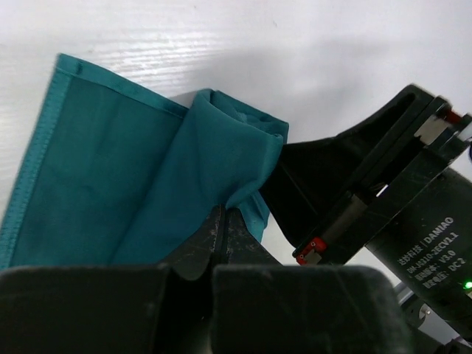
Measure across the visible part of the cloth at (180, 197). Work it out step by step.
Actual span: about 15.7 cm
Endpoints: (24, 159), (267, 218)
Span in the image = sqrt((267 - 24)^2 + (218 - 159)^2) = 250 px
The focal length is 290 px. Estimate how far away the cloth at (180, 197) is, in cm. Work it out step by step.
Distance = focal length * actual span / span in the image = 290 * 15.7 / 250 = 18.2 cm
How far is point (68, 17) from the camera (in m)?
0.142
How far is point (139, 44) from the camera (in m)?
0.162
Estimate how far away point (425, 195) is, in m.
0.124
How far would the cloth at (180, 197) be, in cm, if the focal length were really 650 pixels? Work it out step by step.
Distance = focal length * actual span / span in the image = 650 * 15.7 / 250 = 40.8 cm
